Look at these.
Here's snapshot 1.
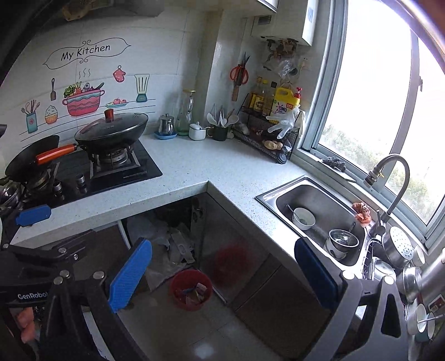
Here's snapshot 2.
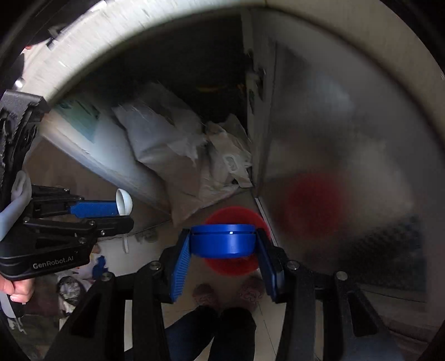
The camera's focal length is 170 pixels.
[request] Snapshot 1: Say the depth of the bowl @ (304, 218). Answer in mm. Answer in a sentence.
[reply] It's 747 millimeters away.
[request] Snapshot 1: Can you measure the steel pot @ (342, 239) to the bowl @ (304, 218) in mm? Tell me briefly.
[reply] About 234 millimeters, straight-line.
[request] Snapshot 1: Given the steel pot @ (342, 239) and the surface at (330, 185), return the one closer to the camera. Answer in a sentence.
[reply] The steel pot @ (342, 239) is in front.
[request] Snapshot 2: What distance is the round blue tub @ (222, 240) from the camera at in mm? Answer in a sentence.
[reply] It's 96 millimeters away.
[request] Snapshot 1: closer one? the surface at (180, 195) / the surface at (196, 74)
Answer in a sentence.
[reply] The nearer one is the surface at (180, 195).
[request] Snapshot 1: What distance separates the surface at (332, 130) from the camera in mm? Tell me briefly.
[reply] Roughly 729 millimeters from the viewpoint.
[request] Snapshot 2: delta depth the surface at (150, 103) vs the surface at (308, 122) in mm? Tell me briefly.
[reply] Close to 193 millimeters.
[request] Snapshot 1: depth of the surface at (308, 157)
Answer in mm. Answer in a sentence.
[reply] The surface at (308, 157) sits about 799 millimeters away.
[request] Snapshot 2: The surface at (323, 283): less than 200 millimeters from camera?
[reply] Yes.
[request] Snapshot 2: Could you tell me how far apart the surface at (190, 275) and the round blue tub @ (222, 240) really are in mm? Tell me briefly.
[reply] Close to 661 millimeters.
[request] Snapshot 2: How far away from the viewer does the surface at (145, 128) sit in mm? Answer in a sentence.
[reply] The depth is 345 millimeters.
